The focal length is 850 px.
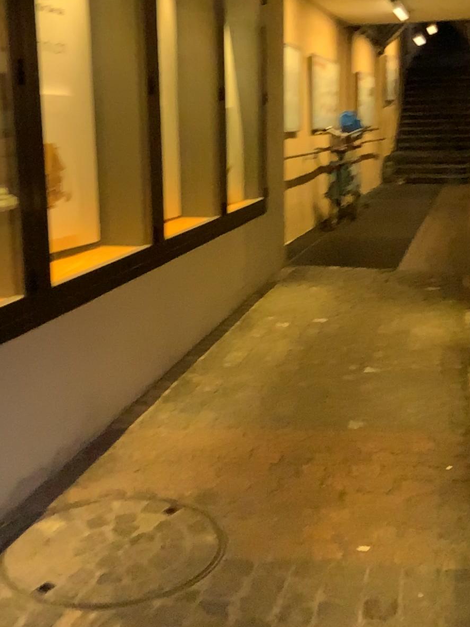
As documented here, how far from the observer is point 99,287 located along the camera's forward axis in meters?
3.47

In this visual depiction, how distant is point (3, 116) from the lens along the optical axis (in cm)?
268

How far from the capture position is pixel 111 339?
144 inches

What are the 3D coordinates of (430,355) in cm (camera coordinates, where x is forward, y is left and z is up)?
(443, -102, -22)

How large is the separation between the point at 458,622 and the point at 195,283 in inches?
116

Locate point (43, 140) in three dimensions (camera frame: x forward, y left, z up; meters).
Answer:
(3.67, 0.83, 0.75)

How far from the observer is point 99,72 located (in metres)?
3.75

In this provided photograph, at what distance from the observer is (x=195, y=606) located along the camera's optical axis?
2.23 m

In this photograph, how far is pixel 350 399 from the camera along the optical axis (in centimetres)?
379

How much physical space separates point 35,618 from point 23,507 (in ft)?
2.22

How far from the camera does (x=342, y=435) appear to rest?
11.1 ft

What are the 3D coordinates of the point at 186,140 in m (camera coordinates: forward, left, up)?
(4.71, 0.27, 0.97)

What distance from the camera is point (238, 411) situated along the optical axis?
3.64 meters

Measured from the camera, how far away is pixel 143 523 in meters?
2.69
